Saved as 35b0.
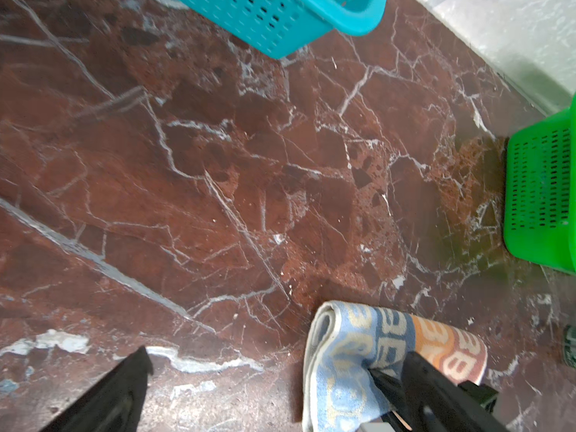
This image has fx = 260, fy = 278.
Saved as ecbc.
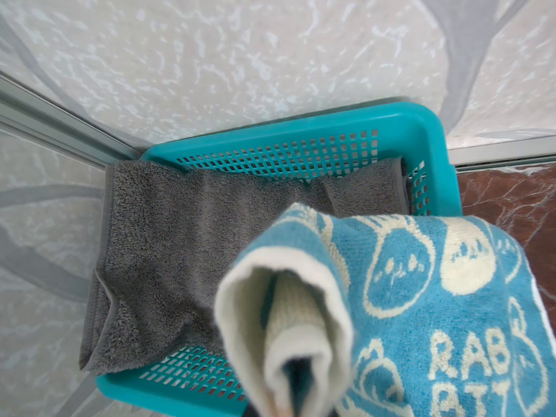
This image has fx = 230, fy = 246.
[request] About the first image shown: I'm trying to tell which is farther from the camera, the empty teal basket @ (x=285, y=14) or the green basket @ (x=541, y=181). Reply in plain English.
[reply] Out of the empty teal basket @ (x=285, y=14) and the green basket @ (x=541, y=181), the one further from the camera is the green basket.
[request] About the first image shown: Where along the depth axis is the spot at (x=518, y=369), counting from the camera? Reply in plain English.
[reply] Relative to the camera, the spot at (x=518, y=369) sits at a depth of 17.5 inches.
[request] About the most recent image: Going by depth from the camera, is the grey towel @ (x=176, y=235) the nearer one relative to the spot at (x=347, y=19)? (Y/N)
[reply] N.
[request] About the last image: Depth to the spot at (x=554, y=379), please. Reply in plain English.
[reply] Relative to the camera, the spot at (x=554, y=379) sits at a depth of 5.5 inches.
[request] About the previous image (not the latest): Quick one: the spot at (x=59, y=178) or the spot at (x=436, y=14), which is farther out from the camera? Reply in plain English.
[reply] Of the spot at (x=436, y=14) and the spot at (x=59, y=178), the camera is farther from the spot at (x=436, y=14).
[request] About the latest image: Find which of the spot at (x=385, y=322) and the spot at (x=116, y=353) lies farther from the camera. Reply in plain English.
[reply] Of the spot at (x=385, y=322) and the spot at (x=116, y=353), the one sitting further away is the spot at (x=116, y=353).
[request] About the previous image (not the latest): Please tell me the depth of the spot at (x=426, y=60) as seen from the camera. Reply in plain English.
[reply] The image puts the spot at (x=426, y=60) at a depth of 15.1 inches.
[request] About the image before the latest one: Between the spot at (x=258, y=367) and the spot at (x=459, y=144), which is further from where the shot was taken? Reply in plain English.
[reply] Comparing the spot at (x=459, y=144) with the spot at (x=258, y=367), the object at greater depth is the spot at (x=459, y=144).
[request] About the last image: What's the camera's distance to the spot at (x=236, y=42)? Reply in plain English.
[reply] The distance between the camera and the spot at (x=236, y=42) comes out to 7.2 inches.
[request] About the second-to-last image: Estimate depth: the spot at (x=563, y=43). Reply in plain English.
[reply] The distance from the camera to the spot at (x=563, y=43) is 17.8 inches.
